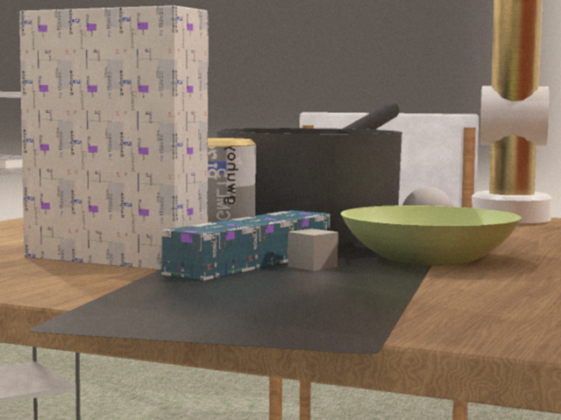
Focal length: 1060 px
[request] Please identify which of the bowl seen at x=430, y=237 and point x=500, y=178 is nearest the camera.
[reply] bowl seen at x=430, y=237
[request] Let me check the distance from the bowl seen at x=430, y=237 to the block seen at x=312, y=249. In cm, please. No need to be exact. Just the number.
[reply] 10
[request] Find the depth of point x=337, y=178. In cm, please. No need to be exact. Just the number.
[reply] 105
